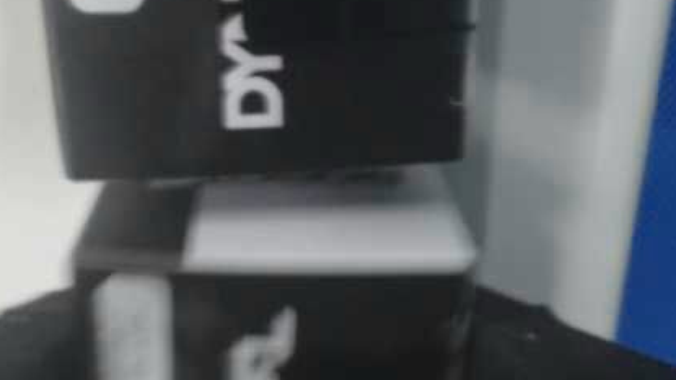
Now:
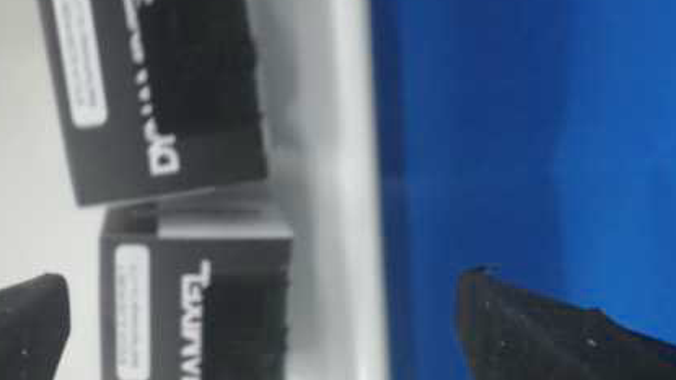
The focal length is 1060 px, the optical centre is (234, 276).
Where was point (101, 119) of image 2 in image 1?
[131, 3]
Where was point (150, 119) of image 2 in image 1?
[235, 16]
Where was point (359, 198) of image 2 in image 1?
[600, 198]
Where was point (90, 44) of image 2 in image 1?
out of view
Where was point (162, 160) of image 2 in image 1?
[249, 103]
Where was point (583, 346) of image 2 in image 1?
on the gripper
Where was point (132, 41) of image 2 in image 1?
out of view
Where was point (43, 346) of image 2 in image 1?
on the gripper
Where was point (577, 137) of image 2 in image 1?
out of view
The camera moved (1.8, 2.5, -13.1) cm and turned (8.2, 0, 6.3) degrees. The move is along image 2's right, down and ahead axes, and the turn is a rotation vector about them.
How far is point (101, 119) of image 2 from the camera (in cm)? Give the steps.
Match in image 1: (131, 3)
Lens distortion: small
With the camera's turn undone = (131, 3) rotated by (-8.2, 0, -6.3) degrees = (113, 172)
Shift in y = 172 - 119 = 53 px
Pixels from centre = 172 - 276 = -104 px
Depth = (focal length * move down - pixels from centre * move ahead) / shift = (1060 * 2.5 - (-104) * (-13.1)) / 53 = (2650 - 1362.4) / 53 = 1287.6 / 53 = 24.3 cm
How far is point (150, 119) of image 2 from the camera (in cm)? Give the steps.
Match in image 1: (235, 16)
Lens distortion: small
With the camera's turn undone = (235, 16) rotated by (-8.2, 0, -6.3) degrees = (215, 174)
Shift in x = 215 - 150 = 65 px
Pixels from centre = 215 - 234 = -19 px
Depth = (focal length * move right - pixels from centre * move ahead) / shift = (1060 * 1.8 - (-19) * (-13.1)) / 65 = (1908 - 248.9) / 65 = 1659.1 / 65 = 25.5 cm
